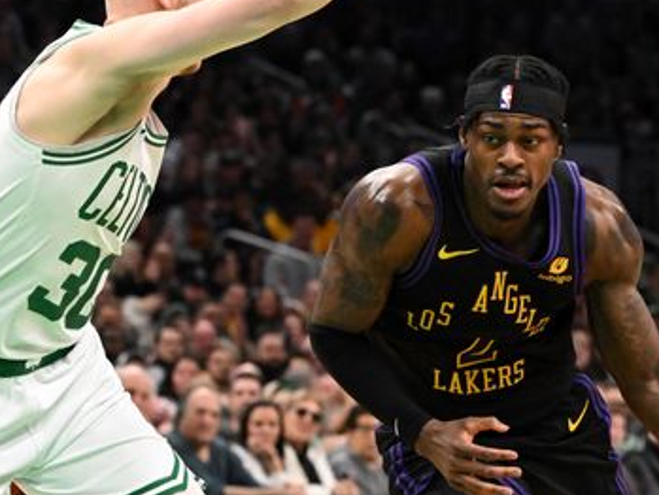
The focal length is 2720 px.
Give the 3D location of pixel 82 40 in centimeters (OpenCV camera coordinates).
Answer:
(-50, -42, 556)

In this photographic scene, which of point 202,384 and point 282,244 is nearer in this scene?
point 202,384

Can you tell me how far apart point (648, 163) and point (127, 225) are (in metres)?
22.6

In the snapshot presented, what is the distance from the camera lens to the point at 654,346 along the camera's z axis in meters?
6.70

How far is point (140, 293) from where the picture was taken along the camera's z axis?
18.7 metres

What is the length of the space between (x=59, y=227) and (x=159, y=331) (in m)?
11.7

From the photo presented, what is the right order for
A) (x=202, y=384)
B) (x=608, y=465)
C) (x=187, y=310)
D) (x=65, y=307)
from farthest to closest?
(x=187, y=310) > (x=202, y=384) > (x=608, y=465) > (x=65, y=307)

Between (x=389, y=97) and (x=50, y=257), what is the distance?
69.0 ft

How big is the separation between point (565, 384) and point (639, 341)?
26cm

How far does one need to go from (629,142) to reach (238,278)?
8813mm

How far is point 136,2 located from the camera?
5.74 m

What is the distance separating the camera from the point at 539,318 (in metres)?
6.61

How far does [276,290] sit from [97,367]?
1374 centimetres

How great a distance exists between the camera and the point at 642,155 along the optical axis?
2815 centimetres

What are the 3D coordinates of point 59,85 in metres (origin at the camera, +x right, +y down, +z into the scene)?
(-0.55, -0.33, 5.55)

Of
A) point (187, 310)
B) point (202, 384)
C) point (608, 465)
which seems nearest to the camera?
point (608, 465)

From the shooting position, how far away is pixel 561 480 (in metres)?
6.77

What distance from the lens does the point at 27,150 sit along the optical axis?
5623 mm

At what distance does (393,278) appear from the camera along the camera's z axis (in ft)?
21.7

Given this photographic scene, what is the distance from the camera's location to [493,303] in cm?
654

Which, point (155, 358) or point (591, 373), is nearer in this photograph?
point (155, 358)

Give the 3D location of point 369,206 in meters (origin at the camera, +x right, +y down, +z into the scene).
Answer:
(0.09, -0.10, 6.51)

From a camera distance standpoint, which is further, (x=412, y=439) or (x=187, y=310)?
(x=187, y=310)
